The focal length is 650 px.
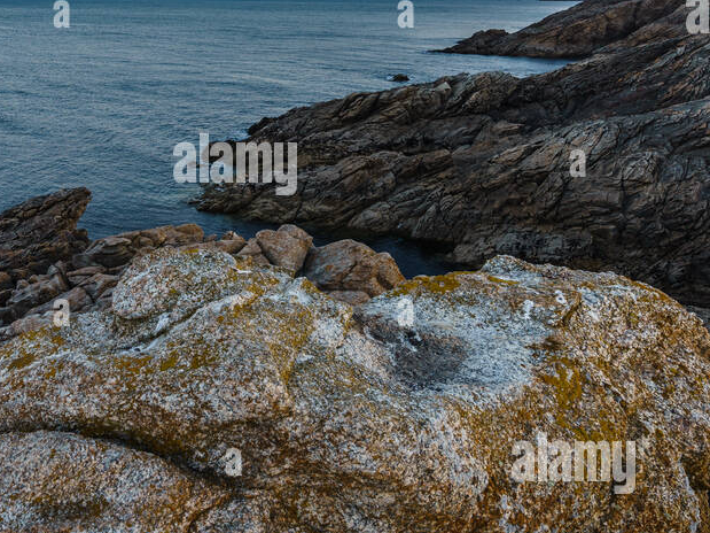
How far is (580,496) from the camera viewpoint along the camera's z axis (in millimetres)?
9549

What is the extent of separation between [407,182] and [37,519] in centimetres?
5074

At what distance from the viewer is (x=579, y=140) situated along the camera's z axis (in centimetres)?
4954

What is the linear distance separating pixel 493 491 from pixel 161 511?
4148mm

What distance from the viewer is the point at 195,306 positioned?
9.96m

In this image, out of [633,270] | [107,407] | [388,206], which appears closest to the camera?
[107,407]

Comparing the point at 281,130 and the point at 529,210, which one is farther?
the point at 281,130

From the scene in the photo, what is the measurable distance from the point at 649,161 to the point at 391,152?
20.9 meters

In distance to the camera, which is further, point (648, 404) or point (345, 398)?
point (648, 404)

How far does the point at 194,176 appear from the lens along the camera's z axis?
200ft

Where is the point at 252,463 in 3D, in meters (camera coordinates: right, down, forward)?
(-1.32, 2.44, 8.25)

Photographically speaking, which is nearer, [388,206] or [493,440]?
[493,440]

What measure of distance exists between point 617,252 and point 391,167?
1942 centimetres

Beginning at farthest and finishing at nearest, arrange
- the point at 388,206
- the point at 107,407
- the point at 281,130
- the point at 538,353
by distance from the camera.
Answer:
the point at 281,130 > the point at 388,206 > the point at 538,353 > the point at 107,407

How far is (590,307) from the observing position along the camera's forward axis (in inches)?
453

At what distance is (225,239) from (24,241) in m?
10.4

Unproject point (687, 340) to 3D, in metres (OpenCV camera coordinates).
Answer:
(5.45, 1.19, 12.44)

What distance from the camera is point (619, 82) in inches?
2555

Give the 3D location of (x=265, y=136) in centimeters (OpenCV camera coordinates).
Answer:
(-985, -1404, 6889)

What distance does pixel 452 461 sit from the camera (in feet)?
28.4

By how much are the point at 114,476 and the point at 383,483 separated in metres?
3.27

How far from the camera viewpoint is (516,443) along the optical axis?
30.2 feet

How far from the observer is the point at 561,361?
410 inches
